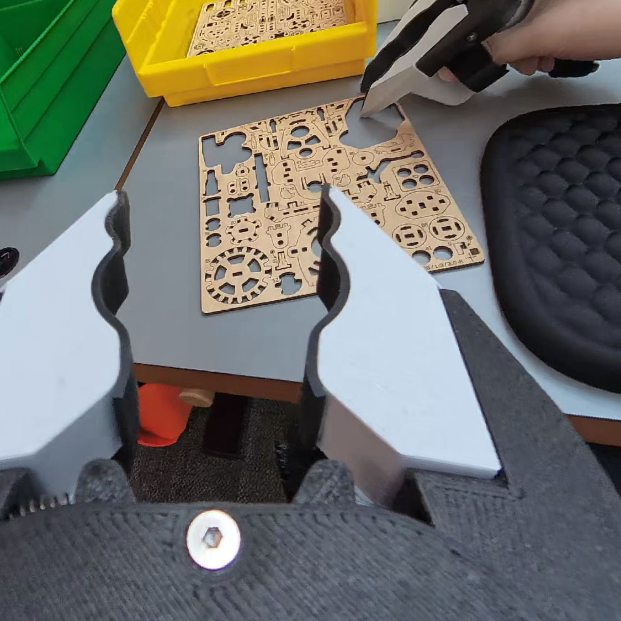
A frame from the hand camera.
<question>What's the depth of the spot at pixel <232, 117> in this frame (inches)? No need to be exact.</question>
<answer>It's roughly 15 in from the lens.</answer>
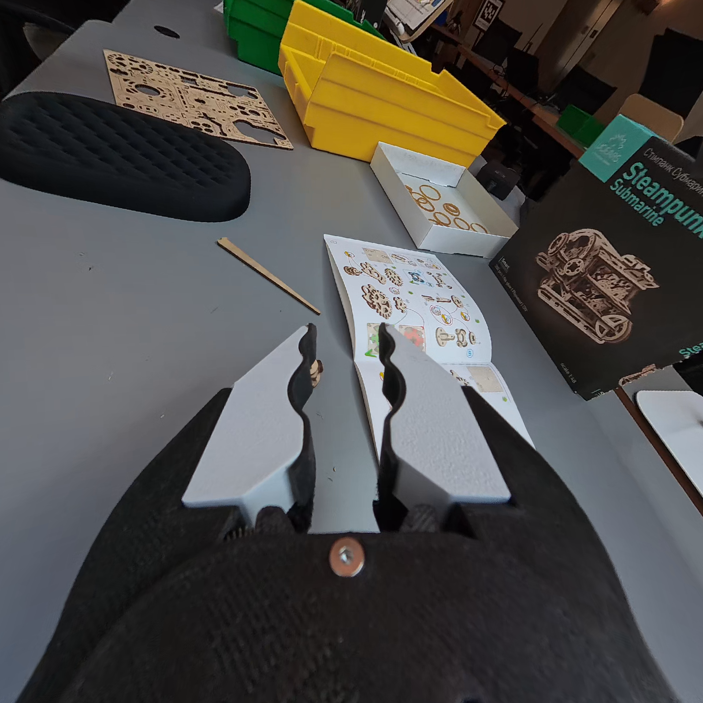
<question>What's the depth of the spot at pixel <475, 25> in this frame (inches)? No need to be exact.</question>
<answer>It's roughly 148 in from the lens.</answer>
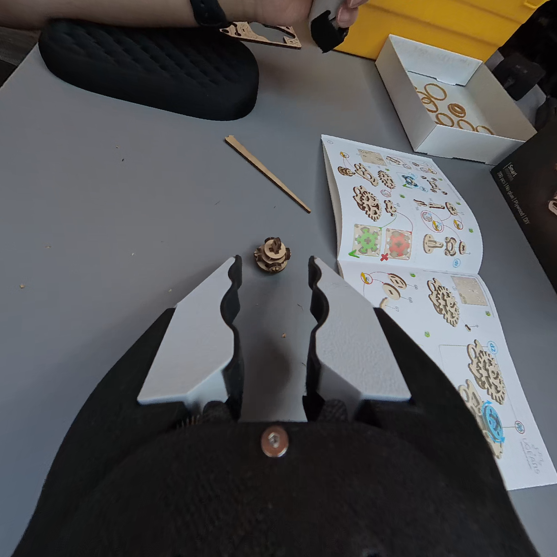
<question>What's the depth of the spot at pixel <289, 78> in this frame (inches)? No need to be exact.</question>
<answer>It's roughly 11 in from the lens.</answer>
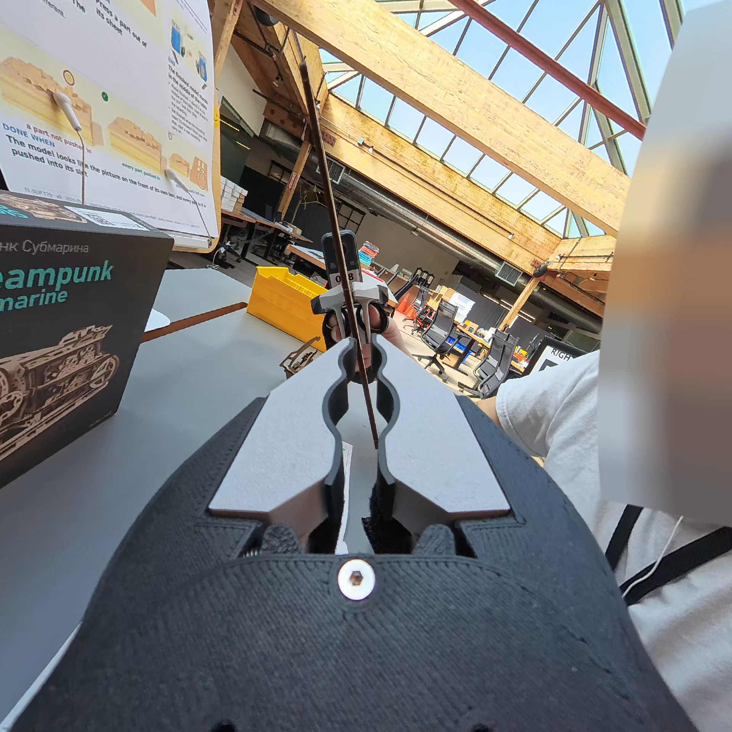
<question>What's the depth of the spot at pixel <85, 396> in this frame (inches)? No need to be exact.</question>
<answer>It's roughly 9 in from the lens.</answer>
